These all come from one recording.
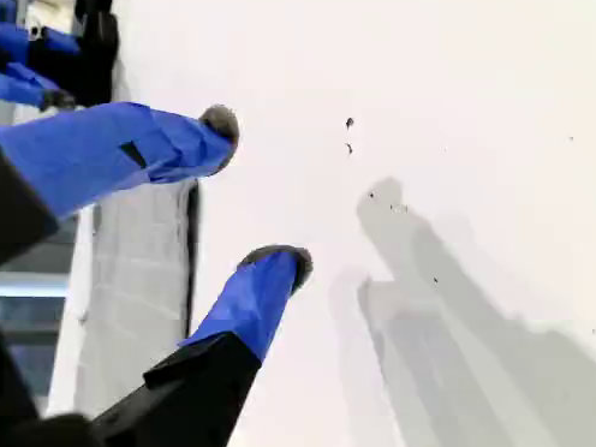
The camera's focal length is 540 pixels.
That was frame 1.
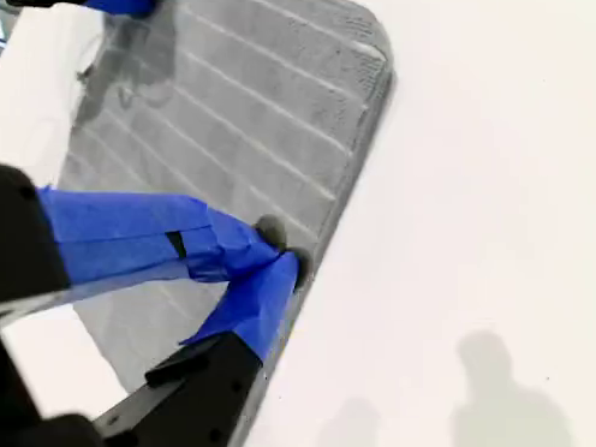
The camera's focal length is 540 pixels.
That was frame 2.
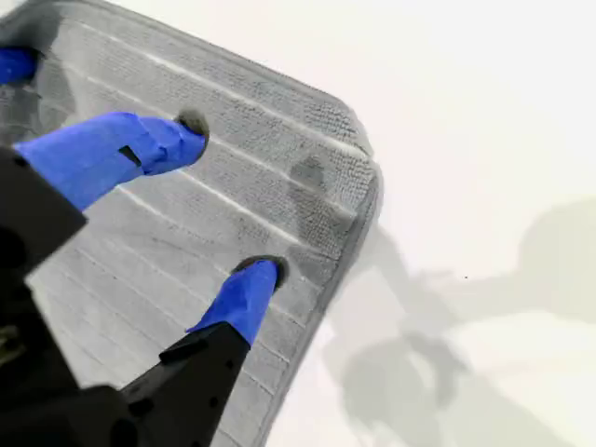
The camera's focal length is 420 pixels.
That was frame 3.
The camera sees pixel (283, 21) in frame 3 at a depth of 16.5 centimetres.
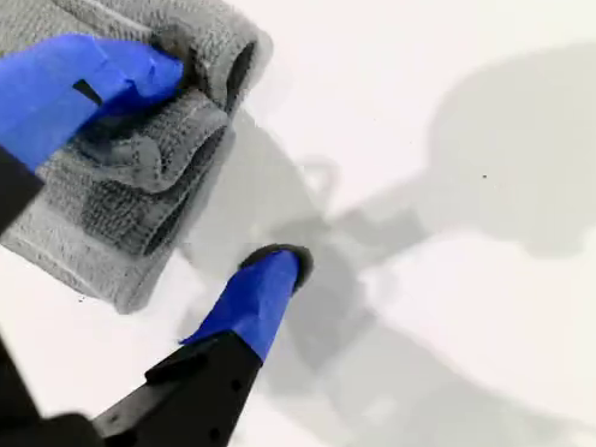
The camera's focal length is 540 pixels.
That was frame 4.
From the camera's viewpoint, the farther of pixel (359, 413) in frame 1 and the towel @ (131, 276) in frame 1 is the towel @ (131, 276) in frame 1.
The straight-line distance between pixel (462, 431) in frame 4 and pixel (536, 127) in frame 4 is 11.0 centimetres.
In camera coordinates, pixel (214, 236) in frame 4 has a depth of 18.8 centimetres.
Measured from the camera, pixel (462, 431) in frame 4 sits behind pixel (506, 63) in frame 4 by 5.6 centimetres.
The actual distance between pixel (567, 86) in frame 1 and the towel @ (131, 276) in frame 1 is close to 35.1 centimetres.
